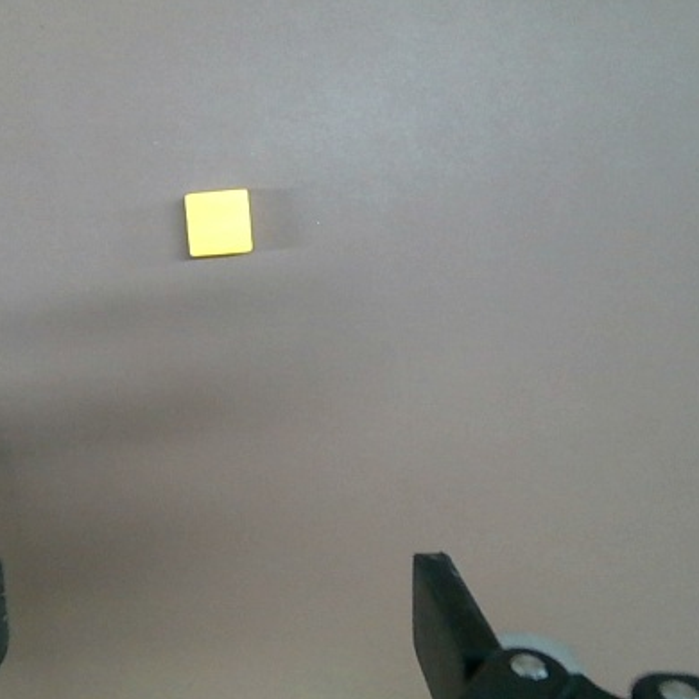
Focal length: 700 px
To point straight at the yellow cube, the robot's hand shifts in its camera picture up.
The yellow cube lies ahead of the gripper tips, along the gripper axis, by 15.9 inches.
